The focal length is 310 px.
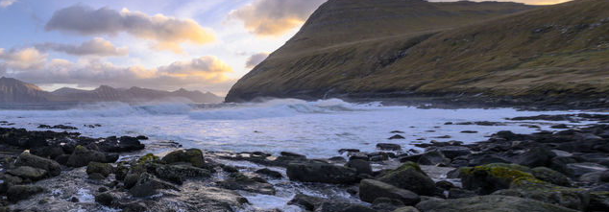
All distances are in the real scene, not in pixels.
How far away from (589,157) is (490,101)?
120 feet

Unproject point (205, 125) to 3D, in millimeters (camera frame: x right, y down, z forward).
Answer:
(-8900, 1727, 27523)

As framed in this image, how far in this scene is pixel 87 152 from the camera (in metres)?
10.4

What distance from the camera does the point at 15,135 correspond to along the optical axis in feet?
55.4

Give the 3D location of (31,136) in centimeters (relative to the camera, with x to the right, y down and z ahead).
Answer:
(-1451, 164, 1614)

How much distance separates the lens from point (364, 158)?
11.8 m

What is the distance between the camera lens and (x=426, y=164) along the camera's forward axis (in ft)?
34.7

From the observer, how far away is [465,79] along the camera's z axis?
6412 cm

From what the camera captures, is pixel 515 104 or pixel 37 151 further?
pixel 515 104

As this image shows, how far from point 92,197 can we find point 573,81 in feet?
173

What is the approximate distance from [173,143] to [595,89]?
41.5m

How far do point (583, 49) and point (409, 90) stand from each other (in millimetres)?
33886

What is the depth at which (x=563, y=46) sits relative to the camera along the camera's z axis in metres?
68.7

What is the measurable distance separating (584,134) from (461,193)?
1197 cm

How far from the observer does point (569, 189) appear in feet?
17.5

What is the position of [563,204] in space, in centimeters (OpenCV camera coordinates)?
(418, 160, 510)

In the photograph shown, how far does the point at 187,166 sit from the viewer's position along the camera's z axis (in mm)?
9012

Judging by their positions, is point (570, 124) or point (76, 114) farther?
point (76, 114)

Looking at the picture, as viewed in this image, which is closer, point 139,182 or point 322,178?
point 139,182

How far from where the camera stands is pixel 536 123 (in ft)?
69.1

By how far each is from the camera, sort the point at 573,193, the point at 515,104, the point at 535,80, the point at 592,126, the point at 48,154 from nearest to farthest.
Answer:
the point at 573,193 < the point at 48,154 < the point at 592,126 < the point at 515,104 < the point at 535,80

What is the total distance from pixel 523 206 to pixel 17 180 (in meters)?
10.6

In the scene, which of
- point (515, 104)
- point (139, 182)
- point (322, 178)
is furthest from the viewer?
point (515, 104)
